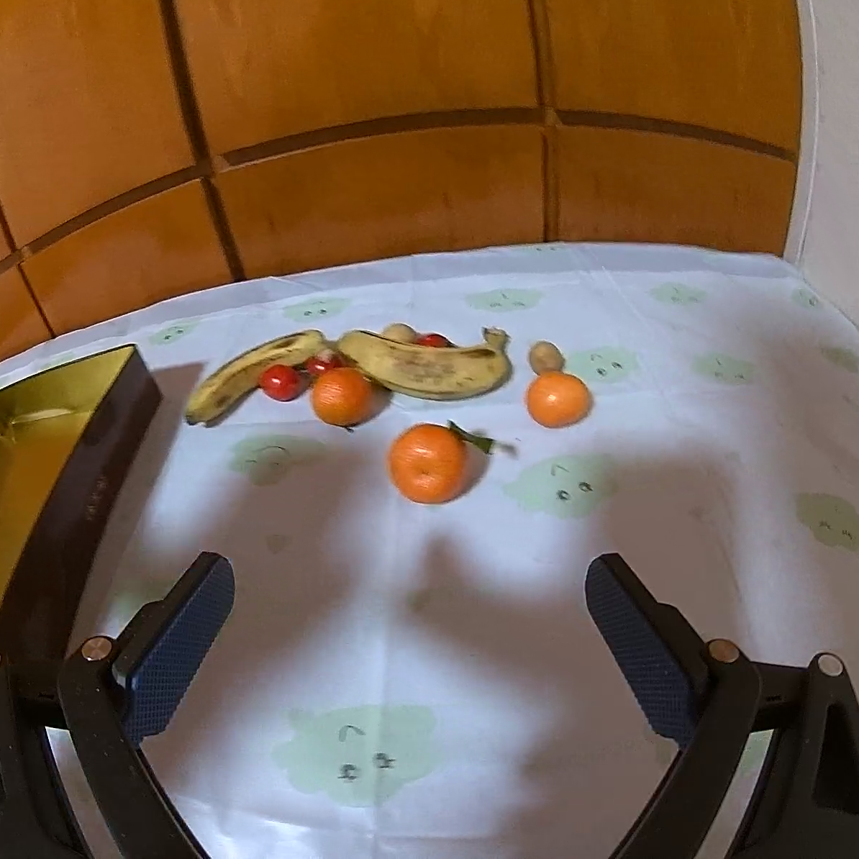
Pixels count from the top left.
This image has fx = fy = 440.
The real width of the larger orange at (427, 457) is roughly 0.040 meters.
The width of the tangerine at (344, 393) is 0.041 meters.
Measured from the camera, the larger orange at (427, 457) is 0.218 meters away.
